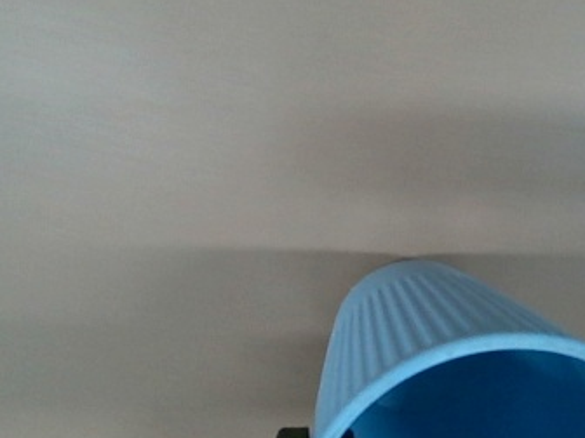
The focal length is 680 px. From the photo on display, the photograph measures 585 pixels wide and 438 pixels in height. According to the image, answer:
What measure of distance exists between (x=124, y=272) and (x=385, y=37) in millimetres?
117

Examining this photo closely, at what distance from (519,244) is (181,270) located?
116 mm

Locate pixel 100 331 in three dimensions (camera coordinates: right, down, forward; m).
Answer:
(-0.066, 0.039, 0.238)

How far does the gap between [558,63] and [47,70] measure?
6.55 inches

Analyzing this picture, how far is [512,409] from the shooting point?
204 millimetres

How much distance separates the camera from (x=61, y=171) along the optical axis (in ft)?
0.756

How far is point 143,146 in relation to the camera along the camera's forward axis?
0.228 meters

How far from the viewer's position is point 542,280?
22.9cm

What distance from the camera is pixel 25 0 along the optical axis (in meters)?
0.223

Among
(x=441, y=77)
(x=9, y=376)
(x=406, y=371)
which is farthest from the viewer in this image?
(x=9, y=376)

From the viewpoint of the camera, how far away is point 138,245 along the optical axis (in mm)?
233

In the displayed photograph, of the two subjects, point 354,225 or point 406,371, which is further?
point 354,225

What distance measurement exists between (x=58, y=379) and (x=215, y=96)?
4.44 inches

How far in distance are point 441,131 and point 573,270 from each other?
6.8cm

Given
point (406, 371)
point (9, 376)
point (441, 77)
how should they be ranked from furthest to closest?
point (9, 376), point (441, 77), point (406, 371)

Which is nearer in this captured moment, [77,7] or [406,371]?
[406,371]

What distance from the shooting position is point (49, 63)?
225 mm

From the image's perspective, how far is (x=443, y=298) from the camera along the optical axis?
0.165m

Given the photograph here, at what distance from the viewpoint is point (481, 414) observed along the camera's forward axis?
0.213 m

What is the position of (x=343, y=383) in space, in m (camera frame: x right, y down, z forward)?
(0.011, 0.033, 0.136)

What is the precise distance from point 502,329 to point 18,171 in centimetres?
17.1

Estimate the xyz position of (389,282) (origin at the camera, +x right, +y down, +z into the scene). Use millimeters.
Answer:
(29, 19, 201)
